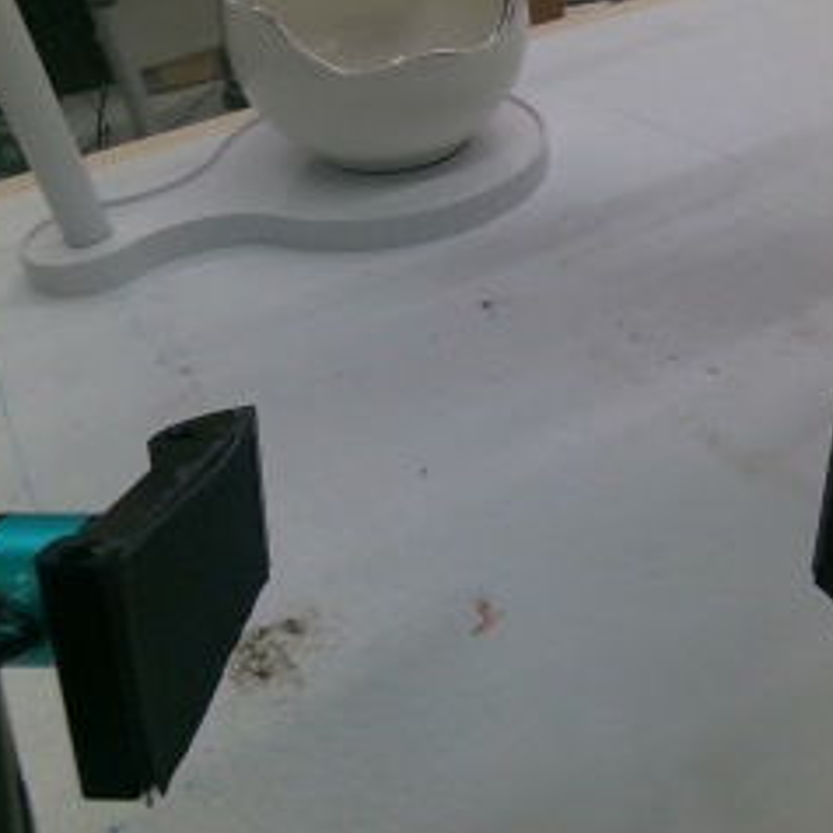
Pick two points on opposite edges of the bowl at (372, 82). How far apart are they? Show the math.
True size ≈ 11.9 cm
Edges: (239, 84), (512, 84)
Apparent size = 512 - 239 = 273 px
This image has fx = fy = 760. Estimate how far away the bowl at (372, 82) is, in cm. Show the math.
Distance = focal length × true size / apparent size = 760 × 11.9 / 273 = 33.1 cm
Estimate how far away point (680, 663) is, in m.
0.181
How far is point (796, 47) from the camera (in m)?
0.522
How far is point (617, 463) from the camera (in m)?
0.232
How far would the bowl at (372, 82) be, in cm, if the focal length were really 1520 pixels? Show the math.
Distance = focal length × true size / apparent size = 1520 × 11.9 / 273 = 66.3 cm
